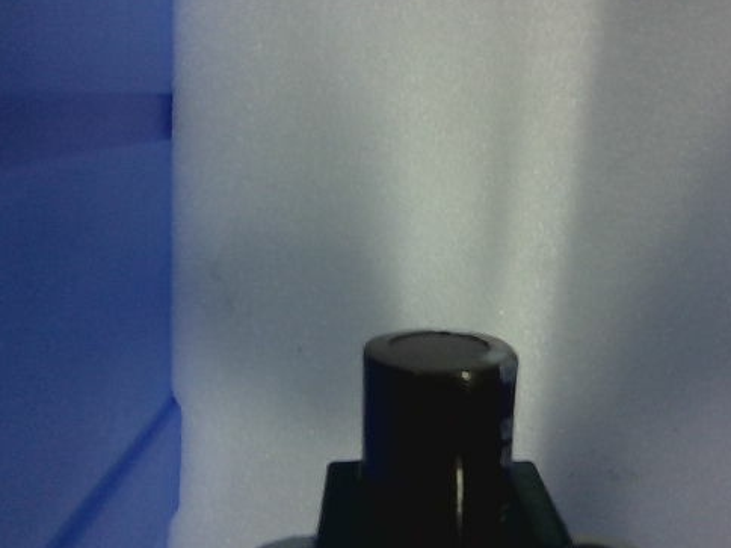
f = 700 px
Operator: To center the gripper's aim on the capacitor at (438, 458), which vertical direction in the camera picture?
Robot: Up
